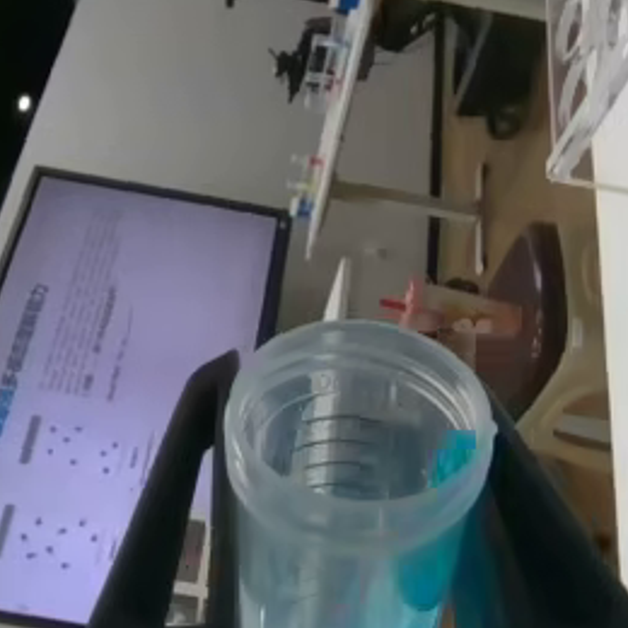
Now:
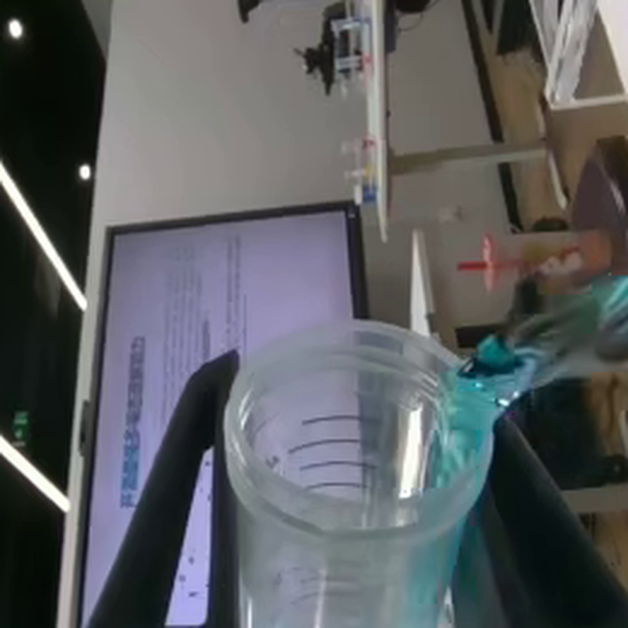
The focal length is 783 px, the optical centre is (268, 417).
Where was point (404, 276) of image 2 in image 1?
[320, 298]
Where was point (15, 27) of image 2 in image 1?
out of view
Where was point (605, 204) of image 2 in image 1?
[525, 280]
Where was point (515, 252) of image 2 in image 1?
[434, 303]
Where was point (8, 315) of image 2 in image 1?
out of view
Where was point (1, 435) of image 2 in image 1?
out of view
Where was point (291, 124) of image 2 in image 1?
[245, 120]
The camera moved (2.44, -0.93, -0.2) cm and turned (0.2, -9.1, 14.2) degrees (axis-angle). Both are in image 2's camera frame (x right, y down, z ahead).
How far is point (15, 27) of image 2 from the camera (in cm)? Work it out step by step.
Same point in image 1: out of view, so can't triangulate
Estimated depth ~ 492.5 cm
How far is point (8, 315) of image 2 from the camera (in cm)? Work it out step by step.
Same point in image 1: out of view, so can't triangulate
Estimated depth ~ 466.2 cm
